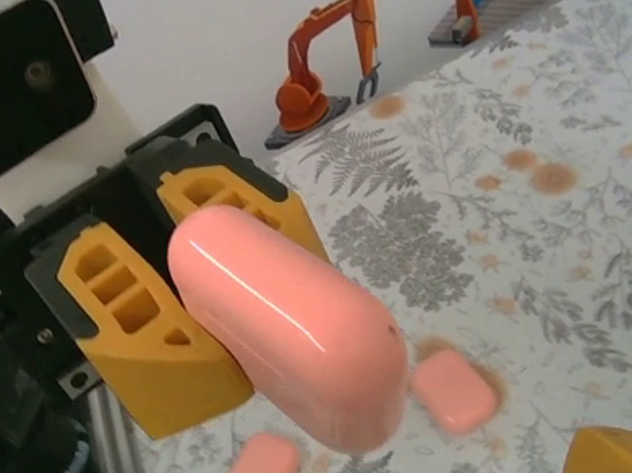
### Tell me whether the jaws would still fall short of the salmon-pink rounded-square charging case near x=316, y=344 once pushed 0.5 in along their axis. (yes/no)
Yes

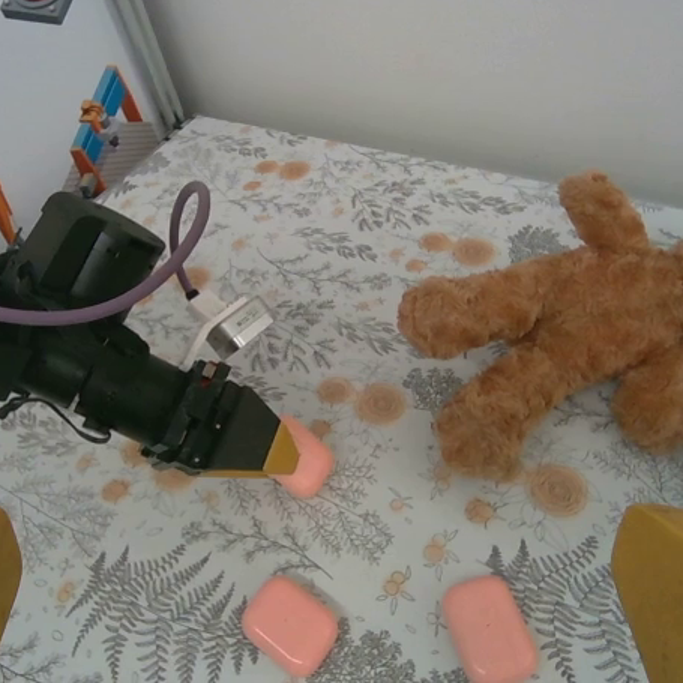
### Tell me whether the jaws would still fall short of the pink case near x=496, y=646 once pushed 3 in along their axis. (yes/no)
Yes

